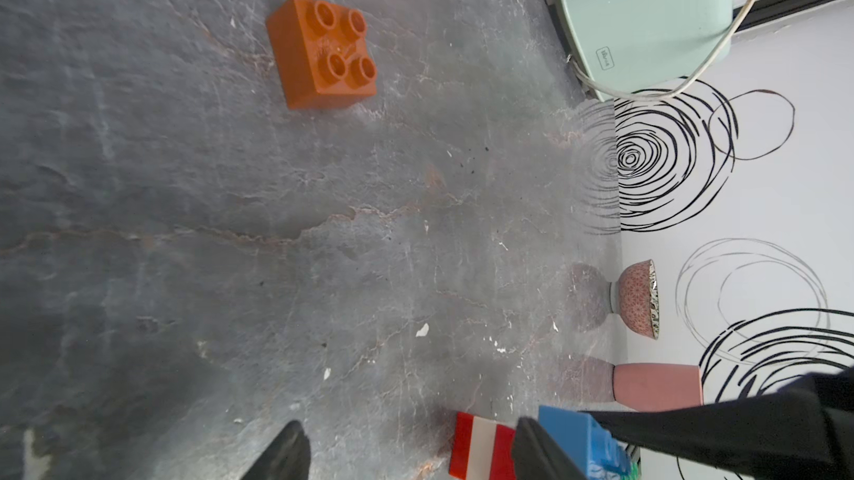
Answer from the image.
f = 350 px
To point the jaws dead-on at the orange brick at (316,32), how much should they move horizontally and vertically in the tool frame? 3.3 cm left; 9.1 cm up
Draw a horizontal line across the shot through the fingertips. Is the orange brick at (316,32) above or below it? above
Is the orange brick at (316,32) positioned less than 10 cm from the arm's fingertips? nope
